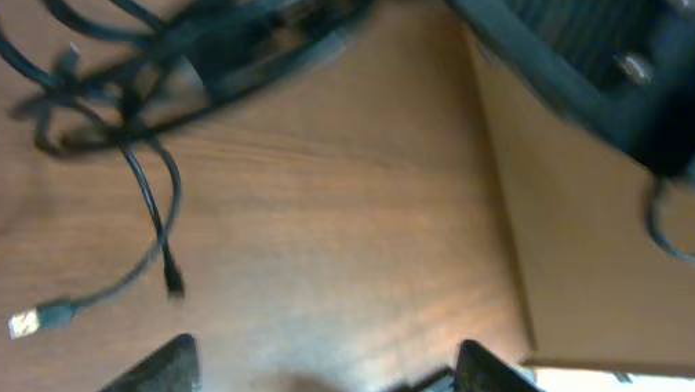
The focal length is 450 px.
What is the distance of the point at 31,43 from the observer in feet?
1.19

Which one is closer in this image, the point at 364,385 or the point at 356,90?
the point at 364,385

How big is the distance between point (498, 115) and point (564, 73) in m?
0.92

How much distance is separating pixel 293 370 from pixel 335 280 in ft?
0.40

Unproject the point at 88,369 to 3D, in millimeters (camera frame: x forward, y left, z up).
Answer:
(339, 202, -135)

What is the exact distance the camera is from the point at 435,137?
0.83m

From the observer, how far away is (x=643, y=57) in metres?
0.14

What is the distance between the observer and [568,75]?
0.15 m

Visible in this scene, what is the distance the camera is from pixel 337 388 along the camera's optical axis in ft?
1.71

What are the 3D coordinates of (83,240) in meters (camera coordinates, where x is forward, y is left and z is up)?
(0.358, 0.216, -0.037)

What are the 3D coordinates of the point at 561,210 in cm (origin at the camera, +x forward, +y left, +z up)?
(92.9, -44.1, -3.0)

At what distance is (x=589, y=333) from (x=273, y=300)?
717mm

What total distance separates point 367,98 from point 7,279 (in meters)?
0.52

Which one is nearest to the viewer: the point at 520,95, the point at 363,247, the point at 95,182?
the point at 95,182

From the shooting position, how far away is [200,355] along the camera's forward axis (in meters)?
0.41

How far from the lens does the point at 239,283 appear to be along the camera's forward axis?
0.46m

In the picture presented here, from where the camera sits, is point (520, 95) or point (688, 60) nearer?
point (688, 60)

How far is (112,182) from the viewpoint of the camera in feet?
1.27

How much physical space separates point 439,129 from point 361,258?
0.36m

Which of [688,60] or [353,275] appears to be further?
[353,275]

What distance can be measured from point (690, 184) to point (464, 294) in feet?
2.22

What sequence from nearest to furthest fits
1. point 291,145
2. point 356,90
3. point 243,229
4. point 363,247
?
point 243,229 → point 291,145 → point 363,247 → point 356,90

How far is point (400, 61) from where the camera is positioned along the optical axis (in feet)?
2.64
